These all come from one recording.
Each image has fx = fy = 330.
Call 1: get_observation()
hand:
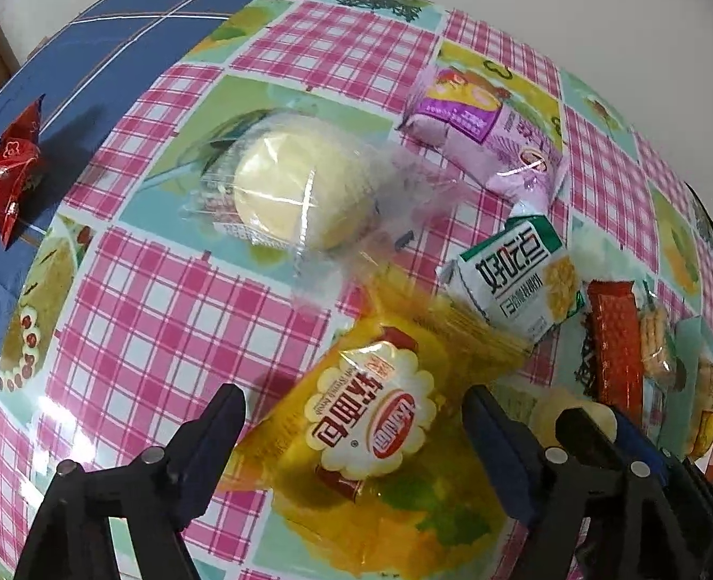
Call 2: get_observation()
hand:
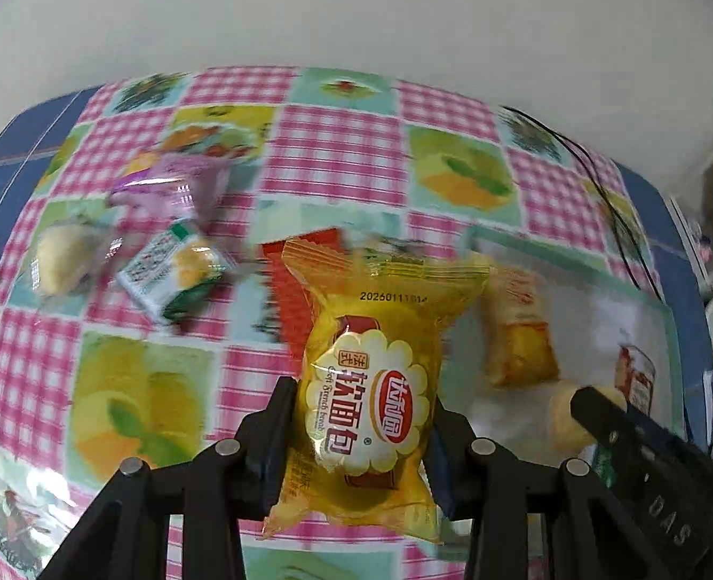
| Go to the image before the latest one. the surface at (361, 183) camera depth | 10.9 centimetres |
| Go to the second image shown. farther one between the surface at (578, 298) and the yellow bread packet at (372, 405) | the surface at (578, 298) |
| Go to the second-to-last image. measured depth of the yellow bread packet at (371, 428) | 9.8 centimetres |
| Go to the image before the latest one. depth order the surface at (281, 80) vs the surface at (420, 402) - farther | the surface at (281, 80) |
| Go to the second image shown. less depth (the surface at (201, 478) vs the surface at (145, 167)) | the surface at (201, 478) |
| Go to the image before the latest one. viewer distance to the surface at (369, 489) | 11.9 centimetres |
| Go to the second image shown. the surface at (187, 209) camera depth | 20.9 centimetres |
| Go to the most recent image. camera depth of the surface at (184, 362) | 18.9 centimetres |
